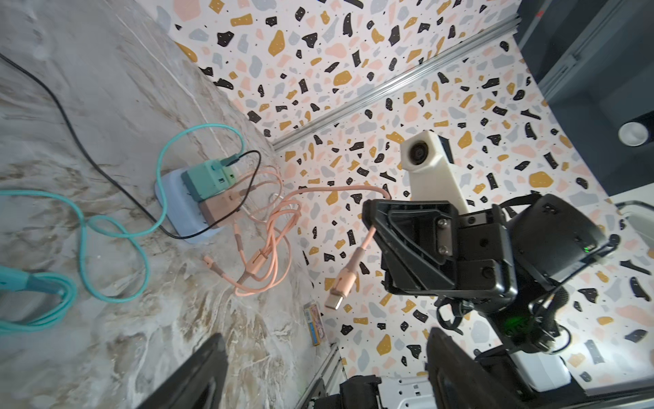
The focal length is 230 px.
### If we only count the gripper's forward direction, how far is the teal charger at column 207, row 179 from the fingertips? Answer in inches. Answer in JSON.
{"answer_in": 8.9}

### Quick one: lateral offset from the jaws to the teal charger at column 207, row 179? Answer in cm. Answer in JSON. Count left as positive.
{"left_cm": 15.1}

